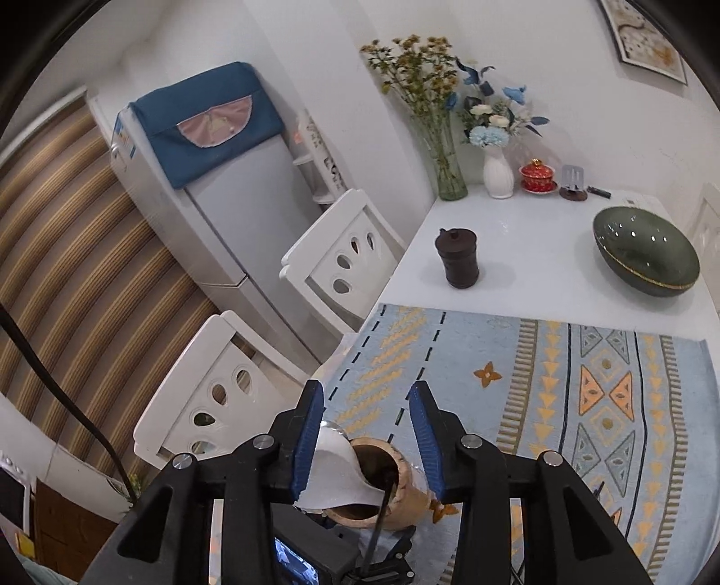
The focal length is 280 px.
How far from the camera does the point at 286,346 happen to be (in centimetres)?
116.6

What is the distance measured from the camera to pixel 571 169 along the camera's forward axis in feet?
1.737

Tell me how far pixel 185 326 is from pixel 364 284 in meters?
1.199

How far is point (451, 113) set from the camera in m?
0.618

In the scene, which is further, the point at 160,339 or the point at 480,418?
the point at 160,339

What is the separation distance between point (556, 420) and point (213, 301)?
1484 mm

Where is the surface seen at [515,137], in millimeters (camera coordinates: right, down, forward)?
(458, -542, 599)

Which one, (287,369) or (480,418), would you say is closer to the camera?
(480,418)

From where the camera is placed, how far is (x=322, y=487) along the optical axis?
21.3 centimetres

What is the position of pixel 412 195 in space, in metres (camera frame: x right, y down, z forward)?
(0.154, -0.371, 0.765)

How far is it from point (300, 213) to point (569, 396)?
110.7cm

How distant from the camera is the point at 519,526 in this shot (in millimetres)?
214

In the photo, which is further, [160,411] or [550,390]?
[160,411]

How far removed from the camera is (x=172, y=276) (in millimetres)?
1243

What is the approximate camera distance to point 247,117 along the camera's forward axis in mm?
767

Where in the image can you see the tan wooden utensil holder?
[383,486]

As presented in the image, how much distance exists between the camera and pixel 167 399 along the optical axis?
420 mm

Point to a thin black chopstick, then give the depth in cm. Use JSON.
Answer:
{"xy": [383, 509], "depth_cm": 19.8}

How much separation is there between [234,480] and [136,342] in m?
1.554
